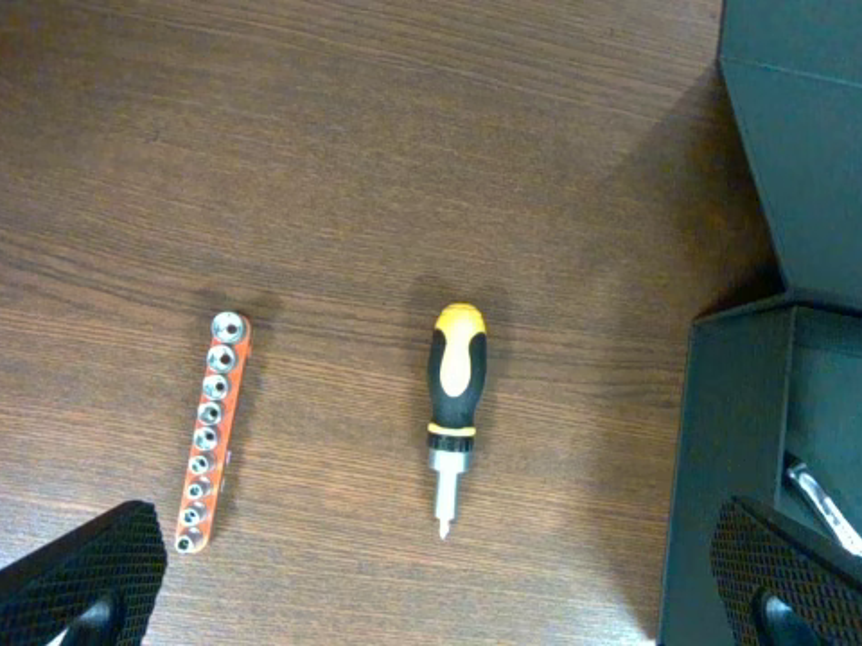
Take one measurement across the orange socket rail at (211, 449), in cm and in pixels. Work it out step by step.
True size ≈ 11.7 cm
Edge pixels: (193, 552), (235, 313)
Size in pixels = √((235 - 193)² + (552 - 313)²) = 243 px
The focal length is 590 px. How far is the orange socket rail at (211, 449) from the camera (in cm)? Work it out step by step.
Distance = focal length · true size / size in pixels = 590 · 11.7 / 243 = 28.4 cm
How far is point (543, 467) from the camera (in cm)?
31.7
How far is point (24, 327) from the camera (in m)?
0.303
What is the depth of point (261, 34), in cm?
33.5
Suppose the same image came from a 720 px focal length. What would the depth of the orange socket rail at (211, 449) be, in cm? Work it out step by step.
Distance = focal length · true size / size in pixels = 720 · 11.7 / 243 = 34.7 cm
